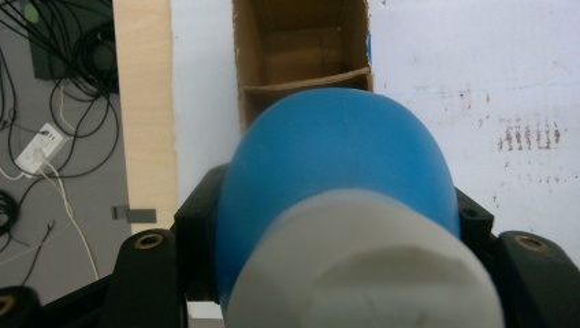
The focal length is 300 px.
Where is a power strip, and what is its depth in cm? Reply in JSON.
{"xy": [49, 140], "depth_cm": 112.7}
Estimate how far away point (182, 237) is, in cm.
8.4
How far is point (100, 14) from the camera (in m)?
1.020
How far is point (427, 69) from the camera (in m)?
0.369
